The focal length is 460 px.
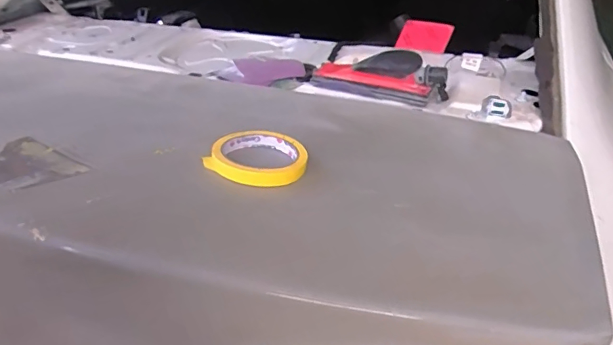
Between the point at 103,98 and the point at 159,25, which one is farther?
the point at 159,25

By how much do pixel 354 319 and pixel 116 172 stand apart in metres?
0.267

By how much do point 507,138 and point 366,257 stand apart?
321mm

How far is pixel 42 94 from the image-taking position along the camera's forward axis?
63.1 centimetres

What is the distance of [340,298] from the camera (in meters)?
0.326

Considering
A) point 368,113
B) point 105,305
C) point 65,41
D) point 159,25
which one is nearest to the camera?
point 105,305

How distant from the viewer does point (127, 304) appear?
1.172 ft

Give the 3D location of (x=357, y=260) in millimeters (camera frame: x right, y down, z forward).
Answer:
(39, 70, 358)

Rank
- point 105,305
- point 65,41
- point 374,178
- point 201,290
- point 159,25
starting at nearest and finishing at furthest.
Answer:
point 201,290, point 105,305, point 374,178, point 65,41, point 159,25

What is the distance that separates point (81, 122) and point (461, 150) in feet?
1.490

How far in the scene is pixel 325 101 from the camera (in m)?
0.636

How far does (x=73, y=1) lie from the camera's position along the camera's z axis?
1.290m

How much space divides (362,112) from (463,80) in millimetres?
287

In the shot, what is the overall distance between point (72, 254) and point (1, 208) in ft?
0.304

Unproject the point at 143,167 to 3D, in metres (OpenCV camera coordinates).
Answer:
(-0.162, -0.005, 0.445)

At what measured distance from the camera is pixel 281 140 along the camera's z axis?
501 mm

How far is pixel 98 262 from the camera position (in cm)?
33.5

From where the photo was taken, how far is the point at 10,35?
1043 millimetres

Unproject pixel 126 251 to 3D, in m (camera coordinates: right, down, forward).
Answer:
(-0.136, 0.060, 0.336)

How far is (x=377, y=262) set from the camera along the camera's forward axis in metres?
0.361

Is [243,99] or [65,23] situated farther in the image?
[65,23]

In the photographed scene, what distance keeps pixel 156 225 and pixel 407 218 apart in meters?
0.222

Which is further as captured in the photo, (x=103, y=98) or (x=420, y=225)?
(x=103, y=98)
